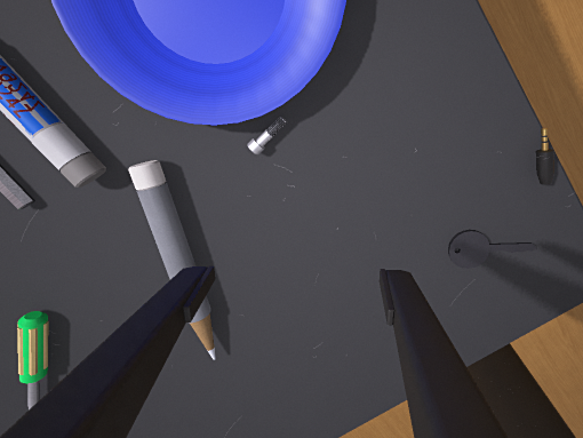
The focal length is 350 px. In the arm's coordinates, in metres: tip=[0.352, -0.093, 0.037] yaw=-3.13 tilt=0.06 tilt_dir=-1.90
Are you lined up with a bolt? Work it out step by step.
Bolt: pixel (266, 136)
Where the gripper would land: (315, 169)
Gap right in the picture ≈ -0.029 m
Gap up in the picture ≈ 0.021 m
Picture right, in the arm's axes = (cos(yaw), sin(yaw)) = (cos(-3.13), sin(-3.13)) = (-1.000, -0.012)
Picture up, in the arm's axes = (-sin(yaw), cos(yaw)) = (0.012, -1.000)
Move = gap right × picture right + gap up × picture up = -0.029 × (-1.000, -0.012) + 0.021 × (0.012, -1.000) = (0.029, -0.021) m
New position = tip + move = (0.352, -0.093) + (0.029, -0.021) = (0.381, -0.114) m
Distance to move = √(0.029² + (-0.021)²) = 0.036 m
Lined up (within 0.02 m)? 0.036 ≥ 0.02, so no
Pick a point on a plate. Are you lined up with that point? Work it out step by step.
Plate: pixel (199, 1)
Where the gripper would land: (315, 169)
Gap right in the picture ≈ -0.063 m
Gap up in the picture ≈ 0.094 m
Picture right, in the arm's axes = (cos(yaw), sin(yaw)) = (cos(-3.13), sin(-3.13)) = (-1.000, -0.012)
Picture up, in the arm's axes = (-sin(yaw), cos(yaw)) = (0.012, -1.000)
Move = gap right × picture right + gap up × picture up = -0.063 × (-1.000, -0.012) + 0.094 × (0.012, -1.000) = (0.064, -0.093) m
New position = tip + move = (0.352, -0.093) + (0.064, -0.093) = (0.416, -0.186) m
Distance to move = √(0.064² + (-0.093)²) = 0.113 m
Lined up (within 0.02 m)? 0.113 ≥ 0.02, so no
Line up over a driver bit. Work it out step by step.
Driver bit: pixel (1, 178)
Where the gripper would land: (315, 169)
Gap right in the picture ≈ -0.186 m
Gap up in the picture ≈ -0.006 m
Picture right, in the arm's axes = (cos(yaw), sin(yaw)) = (cos(-3.13), sin(-3.13)) = (-1.000, -0.012)
Picture up, in the arm's axes = (-sin(yaw), cos(yaw)) = (0.012, -1.000)
Move = gap right × picture right + gap up × picture up = -0.186 × (-1.000, -0.012) + (-0.006) × (0.012, -1.000) = (0.186, 0.008) m
New position = tip + move = (0.352, -0.093) + (0.186, 0.008) = (0.538, -0.085) m
Distance to move = √(0.186² + 0.008²) = 0.186 m
Lined up to begin with (within 0.02 m)? 0.186 ≥ 0.02, so no
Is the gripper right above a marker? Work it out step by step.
Marker: pixel (169, 236)
Where the gripper would land: (315, 169)
Gap right in the picture ≈ -0.087 m
Gap up in the picture ≈ -0.039 m
Picture right, in the arm's axes = (cos(yaw), sin(yaw)) = (cos(-3.13), sin(-3.13)) = (-1.000, -0.012)
Picture up, in the arm's axes = (-sin(yaw), cos(yaw)) = (0.012, -1.000)
Move = gap right × picture right + gap up × picture up = -0.087 × (-1.000, -0.012) + (-0.039) × (0.012, -1.000) = (0.087, 0.040) m
New position = tip + move = (0.352, -0.093) + (0.087, 0.040) = (0.439, -0.053) m
Distance to move = √(0.087² + 0.040²) = 0.096 m
Lined up (within 0.02 m)? 0.096 ≥ 0.02, so no
